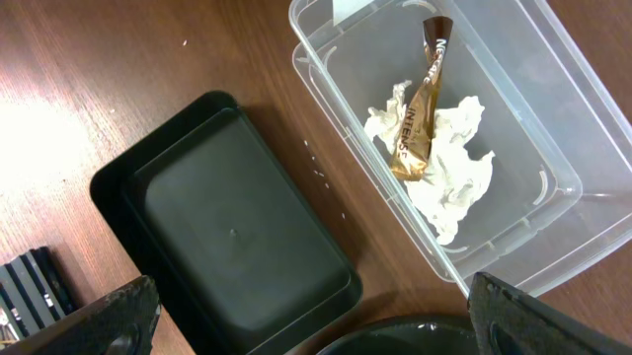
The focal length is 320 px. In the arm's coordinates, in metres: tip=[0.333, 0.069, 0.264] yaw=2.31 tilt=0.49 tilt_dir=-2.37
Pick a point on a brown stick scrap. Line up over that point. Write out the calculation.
Brown stick scrap: pixel (415, 108)
Where the gripper would land: (320, 216)
Offset right in the image ≈ 0.098 m
Offset up in the image ≈ 0.115 m
Image right, in the arm's axes = (cos(yaw), sin(yaw)) = (cos(2.31), sin(2.31)) = (-0.674, 0.739)
Image up, in the arm's axes = (-sin(yaw), cos(yaw)) = (-0.739, -0.674)
Move = offset right × image right + offset up × image up = 0.098 × (-0.674, 0.739) + 0.115 × (-0.739, -0.674) = (-0.151, -0.005) m
New position = tip + move = (0.333, 0.069) + (-0.151, -0.005) = (0.182, 0.064) m
Length of the move = √((-0.151)² + (-0.005)²) = 0.151 m
Lined up before the move (within 0.02 m)? 0.151 ≥ 0.02, so no
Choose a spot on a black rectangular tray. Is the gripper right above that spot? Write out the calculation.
Black rectangular tray: pixel (232, 237)
Where the gripper would land: (320, 216)
Offset right in the image ≈ -0.101 m
Offset up in the image ≈ -0.024 m
Image right, in the arm's axes = (cos(yaw), sin(yaw)) = (cos(2.31), sin(2.31)) = (-0.674, 0.739)
Image up, in the arm's axes = (-sin(yaw), cos(yaw)) = (-0.739, -0.674)
Move = offset right × image right + offset up × image up = -0.101 × (-0.674, 0.739) + (-0.024) × (-0.739, -0.674) = (0.086, -0.058) m
New position = tip + move = (0.333, 0.069) + (0.086, -0.058) = (0.419, 0.011) m
Length of the move = √(0.086² + (-0.058)²) = 0.104 m
Lined up (within 0.02 m)? 0.104 ≥ 0.02, so no
